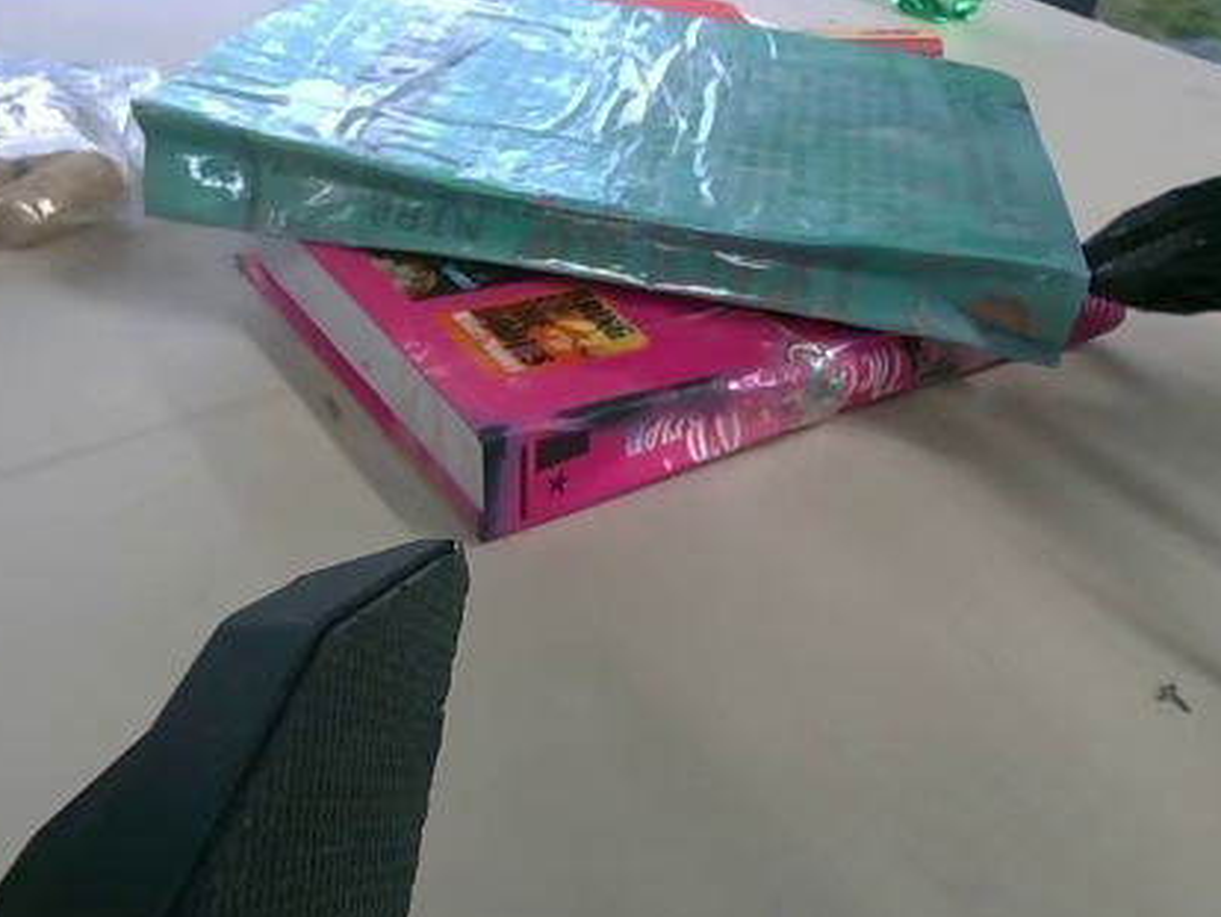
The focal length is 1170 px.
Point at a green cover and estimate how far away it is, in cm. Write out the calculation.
Location: (420, 113)
Endpoints: (177, 74), (1068, 220)
Apparent span = √((1068 - 177)² + (220 - 74)²) = 903 px
Actual span ≈ 25.0 cm
Depth = focal length · actual span / apparent span = 1170 · 25.0 / 903 = 32.4 cm
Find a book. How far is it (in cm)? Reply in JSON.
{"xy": [544, 396], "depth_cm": 27.4}
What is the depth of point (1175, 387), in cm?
38.1
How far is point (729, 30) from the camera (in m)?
0.440
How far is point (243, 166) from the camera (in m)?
0.298
